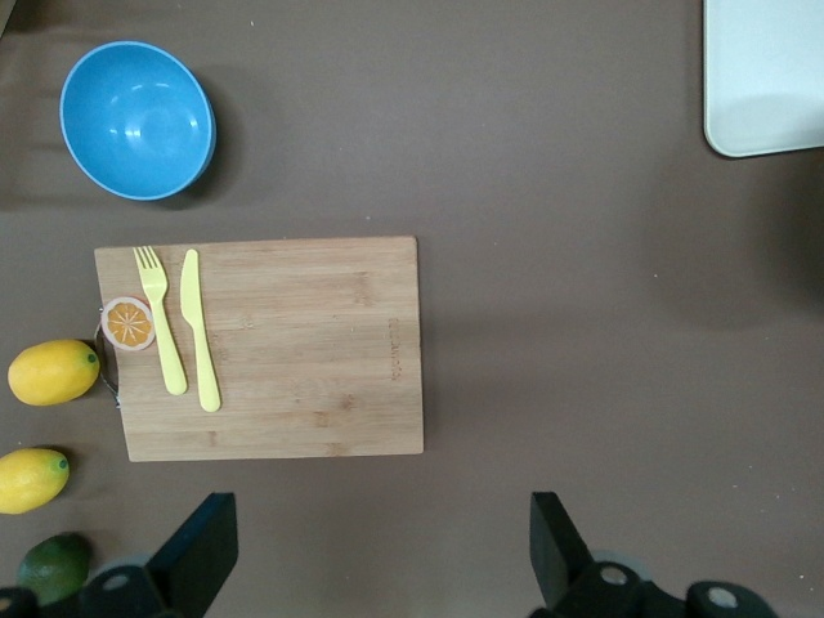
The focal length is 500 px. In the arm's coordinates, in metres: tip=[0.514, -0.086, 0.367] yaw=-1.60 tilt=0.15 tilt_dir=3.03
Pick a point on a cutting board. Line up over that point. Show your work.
Cutting board: pixel (313, 321)
Where the gripper would land: (410, 292)
Gap right in the picture ≈ -0.102 m
Gap up in the picture ≈ -0.028 m
Picture right, in the arm's axes = (cos(yaw), sin(yaw)) = (cos(-1.60), sin(-1.60)) = (-0.029, -1.000)
Picture up, in the arm's axes = (-sin(yaw), cos(yaw)) = (1.000, -0.029)
Move = gap right · picture right + gap up · picture up = -0.102 · (-0.029, -1.000) + (-0.028) · (1.000, -0.029) = (-0.025, 0.103) m
Goal = tip + move = (0.514, -0.086) + (-0.025, 0.103) = (0.489, 0.017) m
Distance to move = √((-0.025)² + 0.103²) = 0.106 m
Lined up to begin with (within 0.02 m)? 0.106 ≥ 0.02, so no
